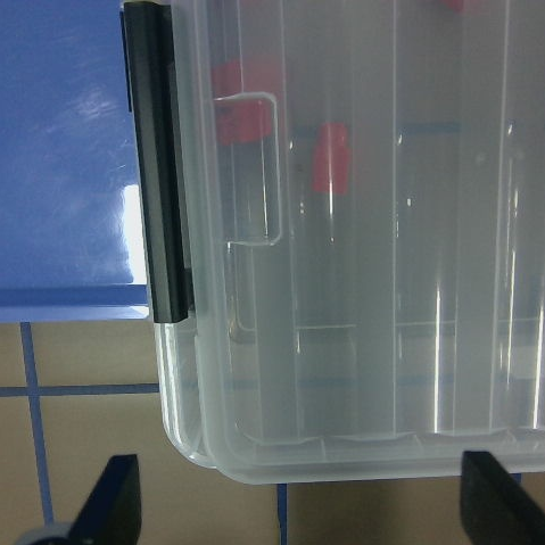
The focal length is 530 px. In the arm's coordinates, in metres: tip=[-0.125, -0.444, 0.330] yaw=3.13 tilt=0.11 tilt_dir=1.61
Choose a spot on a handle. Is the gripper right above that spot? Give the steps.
Handle: pixel (145, 19)
Going straight down, the gripper lands at: (267, 260)
Offset right in the picture: about -0.068 m
Offset up in the picture: about 0.163 m
Picture right, in the arm's axes = (cos(yaw), sin(yaw)) = (cos(3.13), sin(3.13)) = (-1.000, 0.012)
Picture up, in the arm's axes = (-sin(yaw), cos(yaw)) = (-0.012, -1.000)
Move = offset right * picture right + offset up * picture up = -0.068 * (-1.000, 0.012) + 0.163 * (-0.012, -1.000) = (0.066, -0.164) m
Goal = tip + move = (-0.125, -0.444) + (0.066, -0.164) = (-0.059, -0.608) m
Distance to move = sqrt(0.066^2 + (-0.164)^2) = 0.177 m
Lined up (within 0.02 m)? 0.177 >= 0.02, so no
